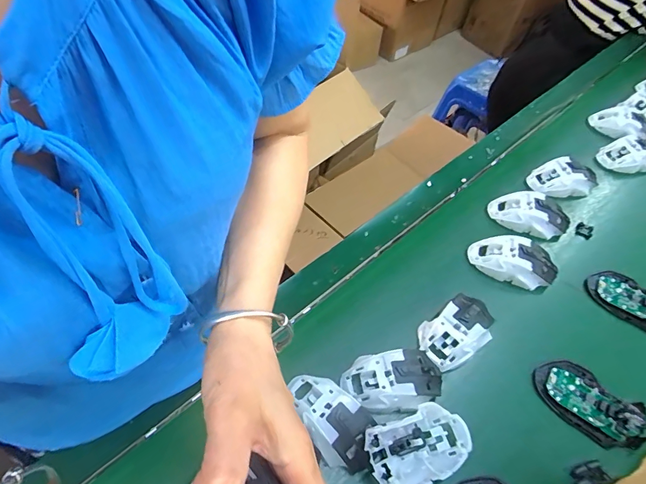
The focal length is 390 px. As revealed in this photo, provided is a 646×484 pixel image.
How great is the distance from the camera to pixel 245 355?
0.693 ft

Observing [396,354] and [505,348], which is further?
[505,348]

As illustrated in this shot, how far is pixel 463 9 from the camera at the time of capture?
2229 millimetres

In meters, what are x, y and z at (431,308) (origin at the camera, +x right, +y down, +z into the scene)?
(0.150, 0.094, 0.569)

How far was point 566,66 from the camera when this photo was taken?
3.315 feet

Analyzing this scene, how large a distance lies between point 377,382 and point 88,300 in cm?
34.9

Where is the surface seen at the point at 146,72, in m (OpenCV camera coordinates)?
(-0.074, -0.072, 0.158)

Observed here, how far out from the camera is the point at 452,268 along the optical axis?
23.19 inches

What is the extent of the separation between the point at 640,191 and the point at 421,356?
0.510 metres

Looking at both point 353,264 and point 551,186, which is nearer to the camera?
point 353,264

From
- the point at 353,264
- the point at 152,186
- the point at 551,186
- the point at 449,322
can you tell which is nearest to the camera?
the point at 152,186

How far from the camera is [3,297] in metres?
0.148

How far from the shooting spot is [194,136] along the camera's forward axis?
18.5 centimetres

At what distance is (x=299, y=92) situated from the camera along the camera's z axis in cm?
28.7

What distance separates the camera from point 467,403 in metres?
0.460

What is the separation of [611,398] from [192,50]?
56.1cm

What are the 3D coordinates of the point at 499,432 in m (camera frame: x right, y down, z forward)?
(0.190, 0.208, 0.447)

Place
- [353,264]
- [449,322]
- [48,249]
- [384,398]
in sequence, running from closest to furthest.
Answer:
[48,249] < [384,398] < [449,322] < [353,264]

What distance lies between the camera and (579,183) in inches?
26.79

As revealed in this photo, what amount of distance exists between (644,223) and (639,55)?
0.581 m

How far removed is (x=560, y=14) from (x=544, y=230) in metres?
0.831

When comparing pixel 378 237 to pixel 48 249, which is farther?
pixel 378 237

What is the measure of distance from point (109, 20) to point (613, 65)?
3.747 feet
